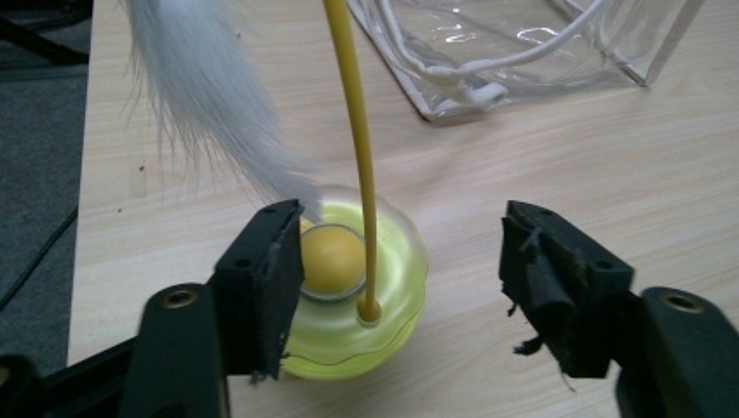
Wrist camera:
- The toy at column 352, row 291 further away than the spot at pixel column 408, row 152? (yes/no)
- no
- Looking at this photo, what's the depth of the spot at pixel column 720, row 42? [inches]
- around 17.4 inches
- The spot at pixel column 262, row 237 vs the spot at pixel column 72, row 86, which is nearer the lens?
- the spot at pixel column 262, row 237
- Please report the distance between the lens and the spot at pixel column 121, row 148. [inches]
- around 9.8 inches
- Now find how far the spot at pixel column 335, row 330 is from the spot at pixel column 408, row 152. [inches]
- around 6.6 inches
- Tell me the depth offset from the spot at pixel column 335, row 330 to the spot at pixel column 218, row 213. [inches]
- around 3.4 inches
